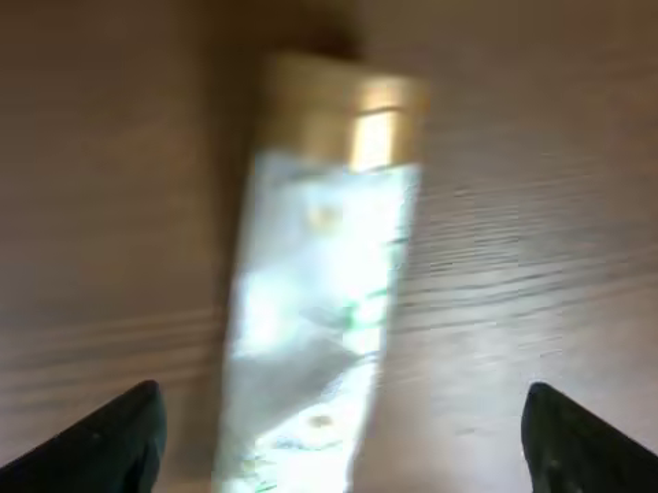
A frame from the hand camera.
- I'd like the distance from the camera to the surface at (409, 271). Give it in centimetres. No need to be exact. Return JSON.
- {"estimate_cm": 20}
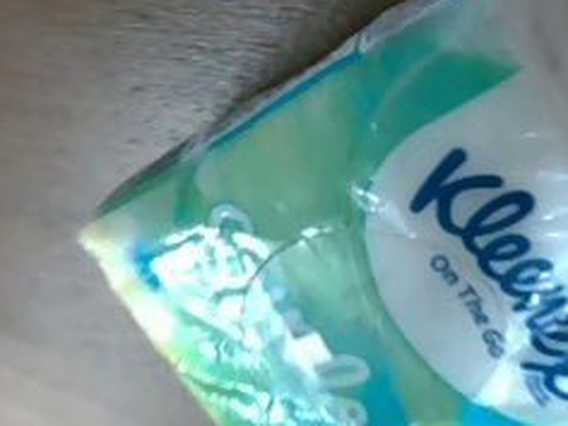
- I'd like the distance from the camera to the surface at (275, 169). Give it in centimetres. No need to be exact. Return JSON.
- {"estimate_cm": 9}
